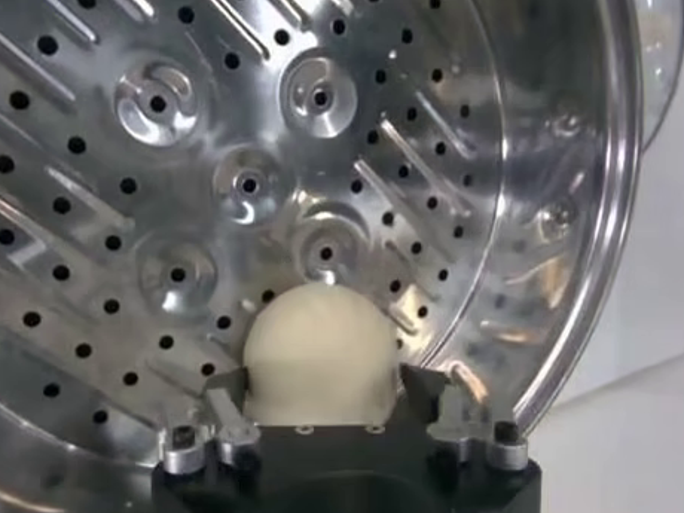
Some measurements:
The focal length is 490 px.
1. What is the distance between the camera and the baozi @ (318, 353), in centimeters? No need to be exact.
23 centimeters
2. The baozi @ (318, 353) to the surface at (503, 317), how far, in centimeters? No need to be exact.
10 centimeters
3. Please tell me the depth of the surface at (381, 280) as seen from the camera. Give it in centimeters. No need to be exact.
26 centimeters
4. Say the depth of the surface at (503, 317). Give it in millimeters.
264 millimeters
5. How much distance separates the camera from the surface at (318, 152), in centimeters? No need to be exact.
23 centimeters
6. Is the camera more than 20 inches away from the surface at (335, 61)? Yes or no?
no
